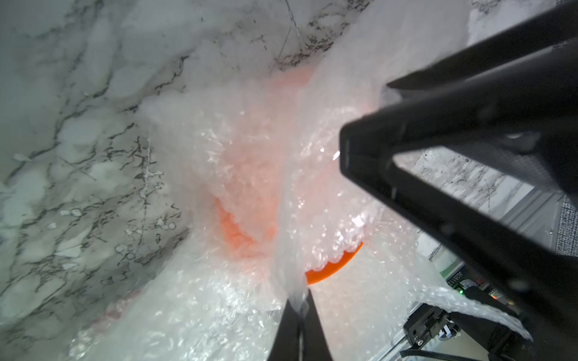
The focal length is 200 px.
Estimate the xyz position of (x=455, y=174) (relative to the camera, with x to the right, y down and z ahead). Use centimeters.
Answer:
(19.6, -1.2, 24.7)

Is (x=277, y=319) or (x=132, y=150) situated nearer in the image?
(x=277, y=319)

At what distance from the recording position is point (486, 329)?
26.5 centimetres

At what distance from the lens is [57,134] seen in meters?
0.111

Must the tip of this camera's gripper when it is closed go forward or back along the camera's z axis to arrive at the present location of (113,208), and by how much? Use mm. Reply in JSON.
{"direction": "forward", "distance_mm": 35}

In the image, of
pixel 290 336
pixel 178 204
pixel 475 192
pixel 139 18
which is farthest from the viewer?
pixel 475 192

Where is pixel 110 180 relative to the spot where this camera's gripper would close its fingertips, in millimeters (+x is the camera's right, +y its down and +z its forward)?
(-115, -53, 30)

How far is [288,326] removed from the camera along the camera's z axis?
0.239 ft

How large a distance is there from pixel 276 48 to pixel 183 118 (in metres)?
0.076

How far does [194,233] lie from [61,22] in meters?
0.128

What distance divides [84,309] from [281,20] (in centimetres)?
22.9

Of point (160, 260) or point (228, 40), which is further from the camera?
point (160, 260)

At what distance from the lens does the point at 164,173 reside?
135 mm

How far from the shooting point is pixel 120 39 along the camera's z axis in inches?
4.34

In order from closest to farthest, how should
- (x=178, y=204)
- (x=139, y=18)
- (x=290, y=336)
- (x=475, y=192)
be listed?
(x=290, y=336)
(x=139, y=18)
(x=178, y=204)
(x=475, y=192)

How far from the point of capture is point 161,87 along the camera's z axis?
4.81 inches

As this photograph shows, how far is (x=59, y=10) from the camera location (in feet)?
0.328

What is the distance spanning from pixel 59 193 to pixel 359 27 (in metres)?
0.225

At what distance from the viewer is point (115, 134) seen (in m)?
0.120

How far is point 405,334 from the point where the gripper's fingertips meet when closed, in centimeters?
31.1

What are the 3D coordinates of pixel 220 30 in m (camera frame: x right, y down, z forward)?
(-0.046, -0.089, 0.125)

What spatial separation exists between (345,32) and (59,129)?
0.190 m

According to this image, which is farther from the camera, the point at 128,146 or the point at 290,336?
the point at 128,146

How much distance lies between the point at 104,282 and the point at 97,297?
0.039 feet

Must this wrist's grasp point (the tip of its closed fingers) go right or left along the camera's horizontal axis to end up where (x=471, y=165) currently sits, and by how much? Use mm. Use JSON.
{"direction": "right", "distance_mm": 221}

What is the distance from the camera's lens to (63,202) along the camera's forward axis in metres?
0.120

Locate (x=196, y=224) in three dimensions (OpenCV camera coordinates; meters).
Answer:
(-0.074, 0.029, 0.152)
